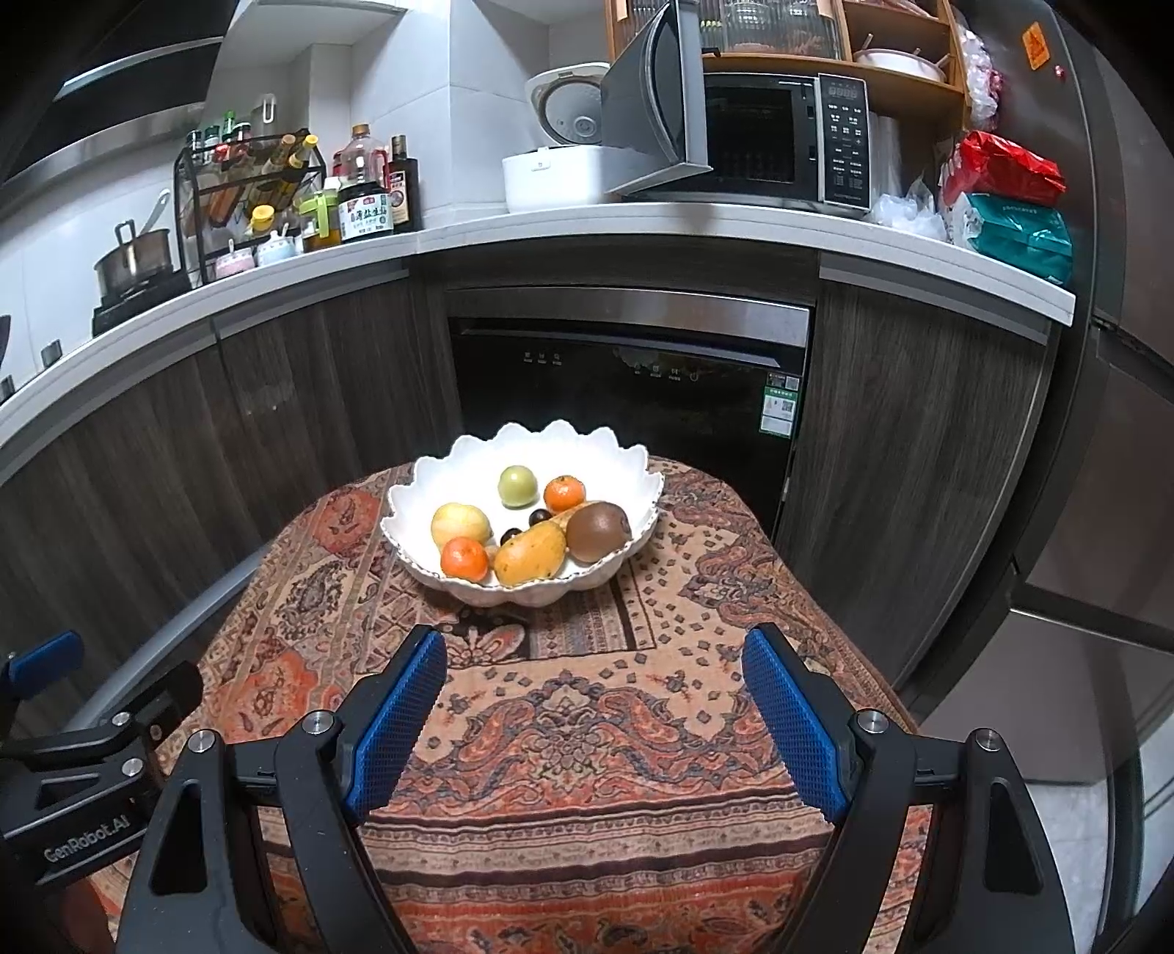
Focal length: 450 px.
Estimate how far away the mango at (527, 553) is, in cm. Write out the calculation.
Physical size ≈ 7.0 cm
Edge pixels: (493, 562), (566, 545)
Size in pixels = √((566 − 493)² + (562 − 545)²) = 75 px
Depth = focal length × physical size / size in pixels = 450 × 7.0 / 75 = 42.0 cm
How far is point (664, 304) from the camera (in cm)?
54.8
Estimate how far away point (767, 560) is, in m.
0.44
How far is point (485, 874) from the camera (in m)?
0.20
